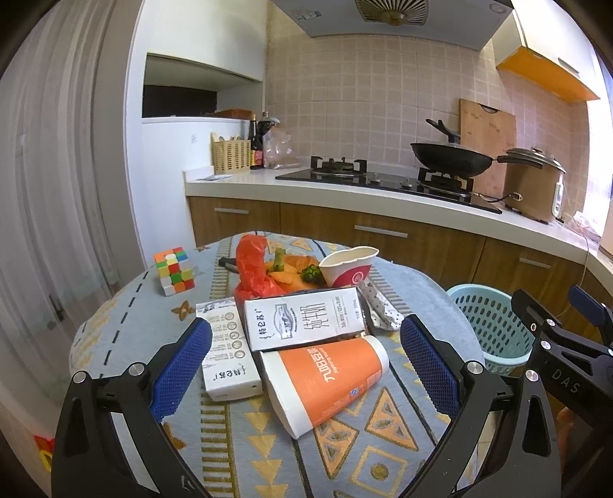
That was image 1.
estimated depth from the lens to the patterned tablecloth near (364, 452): 15.6 centimeters
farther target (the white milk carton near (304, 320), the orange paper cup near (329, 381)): the white milk carton
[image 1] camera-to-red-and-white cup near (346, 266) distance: 32.8 centimeters
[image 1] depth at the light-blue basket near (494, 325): 46.1 centimeters
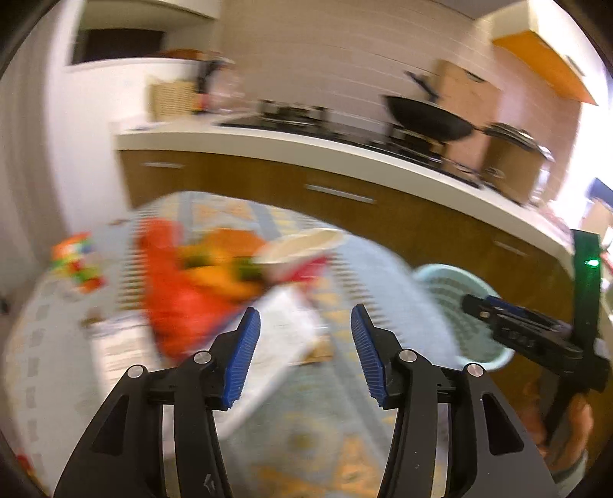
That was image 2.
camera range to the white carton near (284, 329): 17.4 centimeters
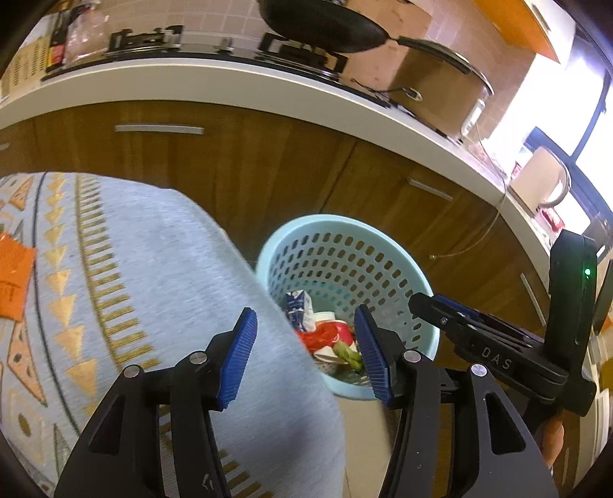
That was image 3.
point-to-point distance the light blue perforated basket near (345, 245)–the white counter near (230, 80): 31.2 centimeters
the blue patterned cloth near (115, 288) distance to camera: 13.3 centimeters
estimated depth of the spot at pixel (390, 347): 8.3 centimeters
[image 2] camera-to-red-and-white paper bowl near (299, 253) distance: 22.9 centimeters
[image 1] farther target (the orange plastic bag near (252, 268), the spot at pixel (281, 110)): the spot at pixel (281, 110)
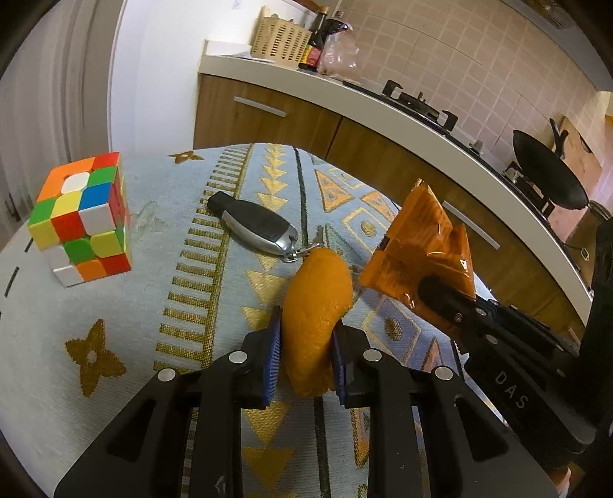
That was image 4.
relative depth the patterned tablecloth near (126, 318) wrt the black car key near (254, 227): -6.1 centimeters
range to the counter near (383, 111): 31.7 centimeters
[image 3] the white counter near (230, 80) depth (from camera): 22.1 centimeters
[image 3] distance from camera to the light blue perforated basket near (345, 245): 40.2 centimeters
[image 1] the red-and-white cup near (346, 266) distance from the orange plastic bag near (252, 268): 13.0 centimeters
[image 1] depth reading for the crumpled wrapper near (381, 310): 29.9 centimeters
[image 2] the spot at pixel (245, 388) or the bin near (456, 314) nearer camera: the spot at pixel (245, 388)
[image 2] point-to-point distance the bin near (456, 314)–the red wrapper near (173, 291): 61.2 centimeters
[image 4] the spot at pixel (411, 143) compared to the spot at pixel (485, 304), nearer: the spot at pixel (485, 304)
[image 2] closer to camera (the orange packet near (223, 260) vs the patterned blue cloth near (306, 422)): the patterned blue cloth
